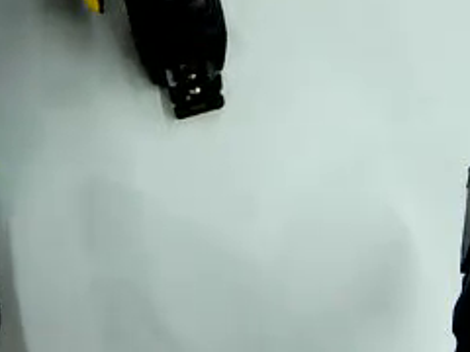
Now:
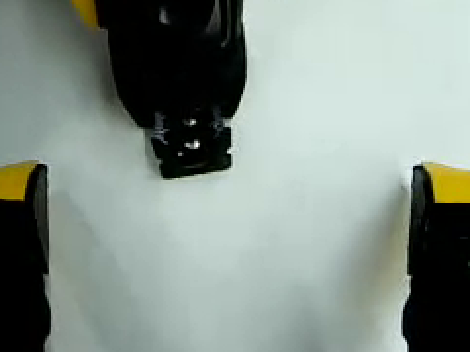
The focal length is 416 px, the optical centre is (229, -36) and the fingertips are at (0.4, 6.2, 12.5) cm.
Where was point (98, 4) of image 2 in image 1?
out of view
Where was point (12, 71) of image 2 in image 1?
[50, 55]
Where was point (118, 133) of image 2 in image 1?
[138, 91]
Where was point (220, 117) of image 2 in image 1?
[212, 69]
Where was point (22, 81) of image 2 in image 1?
[58, 60]
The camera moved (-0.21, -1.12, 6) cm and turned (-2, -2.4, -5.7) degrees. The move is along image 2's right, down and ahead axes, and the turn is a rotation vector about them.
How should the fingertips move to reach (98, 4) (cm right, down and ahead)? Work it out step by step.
Same point in image 1: out of view, so can't triangulate
Depth ≈ 13.1 cm
Right of the camera ≈ -4.3 cm
Down from the camera ≈ 1.3 cm
From the fingertips = (right, down, depth) − fingertips = (-4.3, 1.3, 13.1) − (0.4, 6.2, 12.5) = (-4.7, -4.9, 0.6) cm
Between the fingers? no
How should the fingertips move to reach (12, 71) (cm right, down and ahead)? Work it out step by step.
Same point in image 1: (50, 55)
Lens distortion: too large to triangulate
Depth ≈ 15.5 cm
Right of the camera ≈ -9.2 cm
Down from the camera ≈ 4.5 cm
From the fingertips = (right, down, depth) − fingertips = (-9.2, 4.5, 15.5) − (0.4, 6.2, 12.5) = (-9.6, -1.7, 3.0) cm
Between the fingers? no
